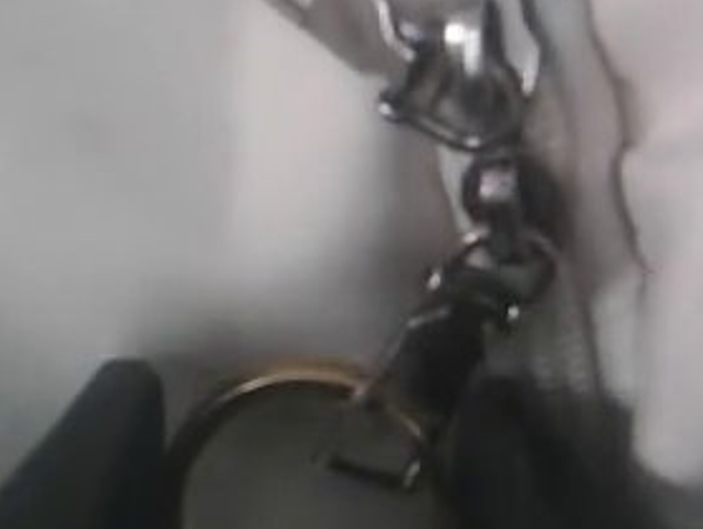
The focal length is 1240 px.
Operator: Say the depth of the spot at [54, 213]. In metres, please. Use a full sentence.
Robot: From the viewpoint of this photo, the spot at [54, 213] is 0.112 m away.
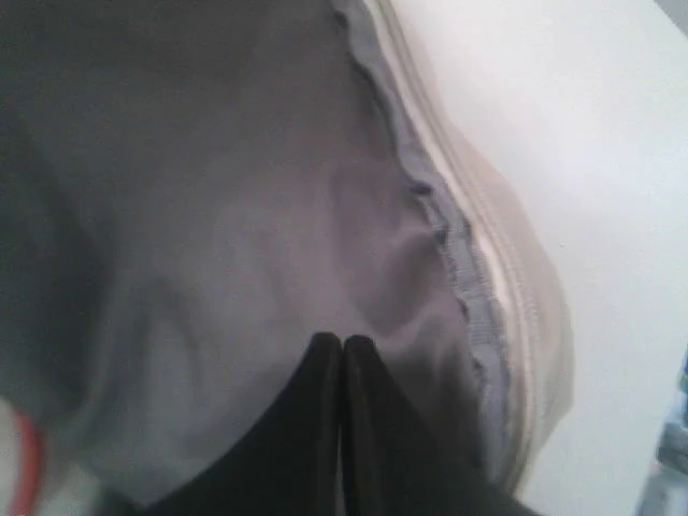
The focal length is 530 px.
Operator: Say the depth of the spot at [662, 237]. In metres, please. Use a full sentence.
Robot: From the viewpoint of this photo, the spot at [662, 237] is 0.417 m away.
